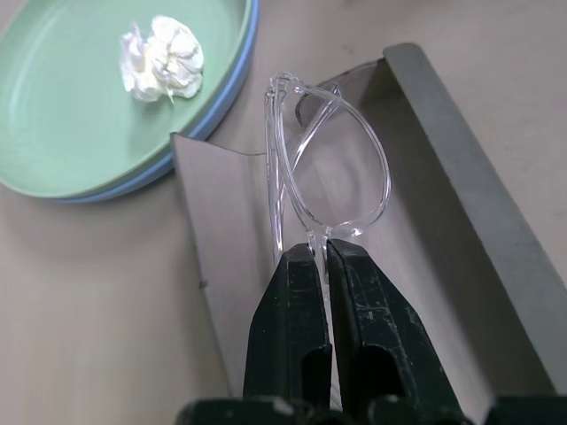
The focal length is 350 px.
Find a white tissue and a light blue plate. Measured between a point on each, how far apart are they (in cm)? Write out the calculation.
White tissue: at (164, 65), depth ≈ 19.4 cm
Light blue plate: at (205, 127), depth ≈ 18.2 cm
Offset in the image plane ≈ 4.6 cm
Depth offset = 19.4 - 18.2 = 1.2 cm
Straight-line distance = √(offset in the image plane² + depth offset²) = √(4.6² + 1.2²) = 4.8 cm
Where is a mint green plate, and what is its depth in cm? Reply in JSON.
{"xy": [75, 135], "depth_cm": 22.7}
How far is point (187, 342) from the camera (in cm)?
16.9
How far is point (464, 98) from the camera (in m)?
0.152
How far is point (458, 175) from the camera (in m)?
0.127
